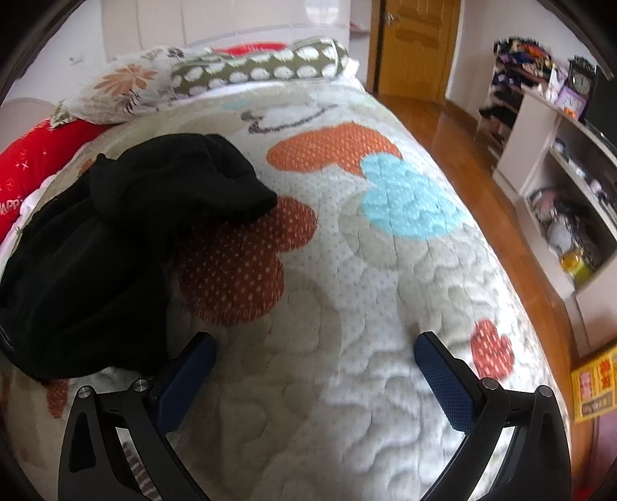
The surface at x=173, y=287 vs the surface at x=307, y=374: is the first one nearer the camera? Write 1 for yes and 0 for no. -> 0
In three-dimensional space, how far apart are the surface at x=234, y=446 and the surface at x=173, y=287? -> 3.6 in
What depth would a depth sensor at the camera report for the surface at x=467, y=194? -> 40.5 in
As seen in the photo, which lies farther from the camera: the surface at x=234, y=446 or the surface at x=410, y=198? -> the surface at x=410, y=198
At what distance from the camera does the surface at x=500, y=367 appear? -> 3.8 in
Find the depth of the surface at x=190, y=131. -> 10.0 in
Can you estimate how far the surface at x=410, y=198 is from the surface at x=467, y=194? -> 46.7 in
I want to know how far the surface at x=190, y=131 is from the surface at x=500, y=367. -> 15.8 in
